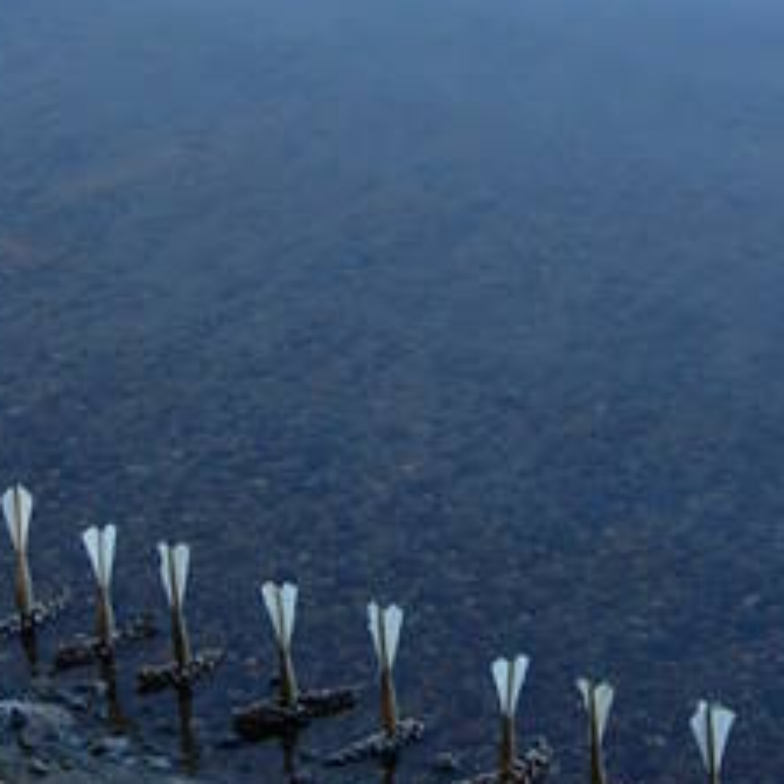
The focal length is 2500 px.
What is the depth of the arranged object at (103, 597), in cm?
222.8
